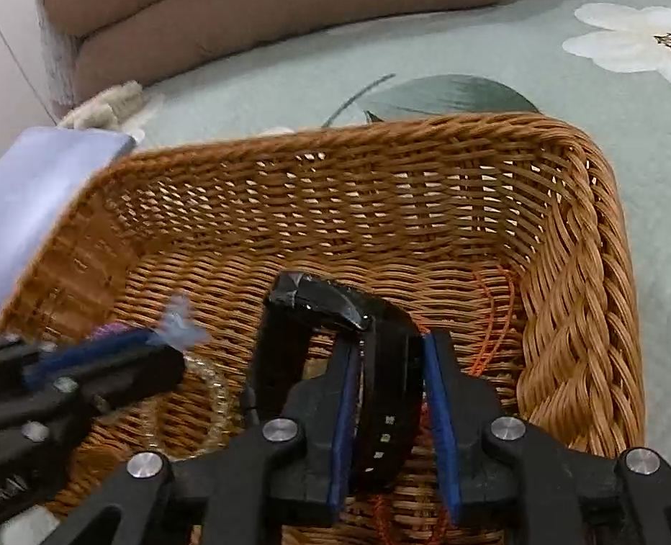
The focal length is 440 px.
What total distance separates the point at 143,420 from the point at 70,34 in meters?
0.594

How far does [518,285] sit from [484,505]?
12.7 cm

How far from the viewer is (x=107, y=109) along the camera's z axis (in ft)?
1.445

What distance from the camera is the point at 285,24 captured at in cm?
45.2

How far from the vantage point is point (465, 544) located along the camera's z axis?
12.6 centimetres

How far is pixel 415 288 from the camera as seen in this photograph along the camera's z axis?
19.1 centimetres

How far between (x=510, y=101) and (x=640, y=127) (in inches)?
3.69

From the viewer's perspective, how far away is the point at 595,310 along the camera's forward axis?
0.106 meters

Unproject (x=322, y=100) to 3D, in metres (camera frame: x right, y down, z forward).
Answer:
(-0.013, -0.142, 0.351)

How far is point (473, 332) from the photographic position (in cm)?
17.0

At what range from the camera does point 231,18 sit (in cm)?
44.7

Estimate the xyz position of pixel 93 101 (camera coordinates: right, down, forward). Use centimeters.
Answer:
(-29.5, -19.2, 44.5)

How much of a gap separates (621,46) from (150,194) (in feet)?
1.255

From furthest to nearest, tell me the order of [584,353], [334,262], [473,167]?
[334,262]
[473,167]
[584,353]

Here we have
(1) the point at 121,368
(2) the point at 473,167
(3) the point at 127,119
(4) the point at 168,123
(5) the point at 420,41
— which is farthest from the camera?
(3) the point at 127,119

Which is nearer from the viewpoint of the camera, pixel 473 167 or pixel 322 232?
pixel 473 167

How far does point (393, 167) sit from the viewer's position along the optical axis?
18.4cm

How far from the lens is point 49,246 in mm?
226

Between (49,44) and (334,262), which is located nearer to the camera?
(334,262)

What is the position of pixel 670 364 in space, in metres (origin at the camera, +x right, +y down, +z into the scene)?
(0.133, 0.042, 0.140)

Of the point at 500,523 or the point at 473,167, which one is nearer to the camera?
the point at 500,523

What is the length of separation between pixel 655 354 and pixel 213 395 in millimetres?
185

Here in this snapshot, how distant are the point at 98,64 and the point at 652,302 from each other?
26.21 inches
